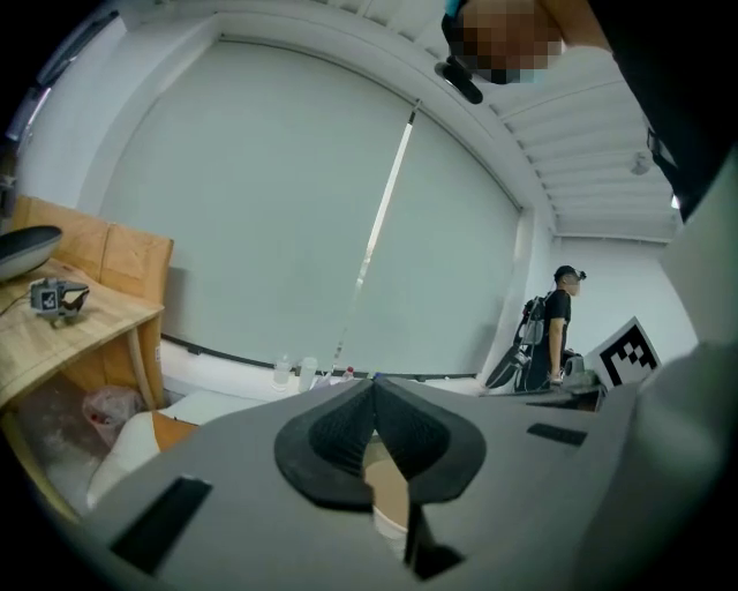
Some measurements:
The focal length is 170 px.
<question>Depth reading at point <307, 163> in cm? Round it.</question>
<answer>79 cm</answer>
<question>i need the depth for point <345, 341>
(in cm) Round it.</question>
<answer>104 cm</answer>
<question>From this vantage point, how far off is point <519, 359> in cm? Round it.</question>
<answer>116 cm</answer>
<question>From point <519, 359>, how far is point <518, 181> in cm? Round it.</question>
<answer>186 cm</answer>
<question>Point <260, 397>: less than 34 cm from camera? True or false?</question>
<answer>false</answer>
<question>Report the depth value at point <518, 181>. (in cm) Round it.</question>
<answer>139 cm</answer>
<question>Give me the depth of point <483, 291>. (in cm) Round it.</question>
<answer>153 cm</answer>
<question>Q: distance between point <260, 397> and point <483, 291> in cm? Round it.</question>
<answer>193 cm</answer>
